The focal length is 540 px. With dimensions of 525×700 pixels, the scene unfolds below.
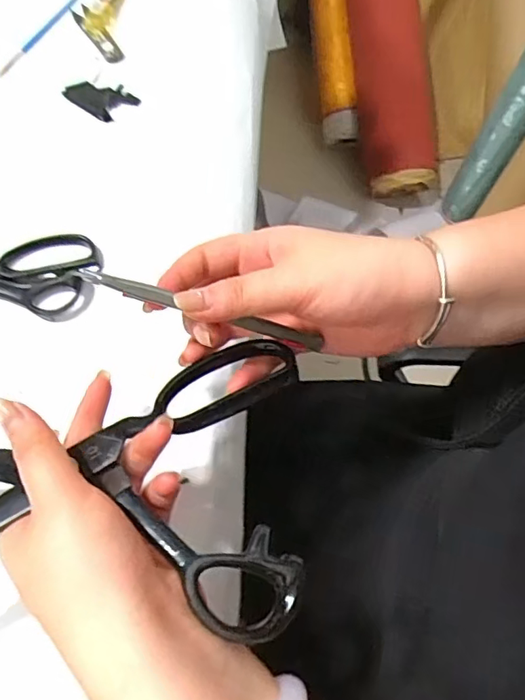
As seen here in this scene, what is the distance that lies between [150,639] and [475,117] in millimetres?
1516

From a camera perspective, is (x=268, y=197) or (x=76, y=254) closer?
(x=76, y=254)

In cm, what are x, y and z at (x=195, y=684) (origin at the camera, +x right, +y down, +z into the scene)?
(-2.6, 12.7, 20.6)

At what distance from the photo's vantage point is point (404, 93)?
131.4cm

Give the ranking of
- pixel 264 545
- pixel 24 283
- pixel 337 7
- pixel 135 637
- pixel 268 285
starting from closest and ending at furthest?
pixel 135 637 → pixel 264 545 → pixel 268 285 → pixel 24 283 → pixel 337 7

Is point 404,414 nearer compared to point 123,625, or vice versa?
point 123,625

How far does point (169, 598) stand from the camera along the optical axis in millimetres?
227

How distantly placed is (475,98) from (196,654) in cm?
150.3

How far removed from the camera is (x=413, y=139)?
141.2 cm

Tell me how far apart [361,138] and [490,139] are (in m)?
0.389

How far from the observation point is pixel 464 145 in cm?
143.3

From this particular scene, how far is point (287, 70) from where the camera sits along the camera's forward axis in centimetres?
131.5

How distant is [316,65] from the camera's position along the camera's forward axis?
1384 mm

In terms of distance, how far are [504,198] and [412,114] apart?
380 millimetres

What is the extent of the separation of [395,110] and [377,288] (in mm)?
1235

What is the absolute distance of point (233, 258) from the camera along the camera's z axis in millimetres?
311

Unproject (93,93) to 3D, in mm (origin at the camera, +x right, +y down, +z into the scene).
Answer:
(-156, -237, 498)

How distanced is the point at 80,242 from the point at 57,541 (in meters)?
0.259

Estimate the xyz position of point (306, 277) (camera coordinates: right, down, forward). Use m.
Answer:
(0.023, -0.038, 0.284)

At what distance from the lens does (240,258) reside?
1.021 feet

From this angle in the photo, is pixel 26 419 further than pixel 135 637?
Yes

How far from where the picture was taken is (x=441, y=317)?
296 mm

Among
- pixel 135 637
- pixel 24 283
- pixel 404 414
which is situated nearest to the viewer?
pixel 135 637
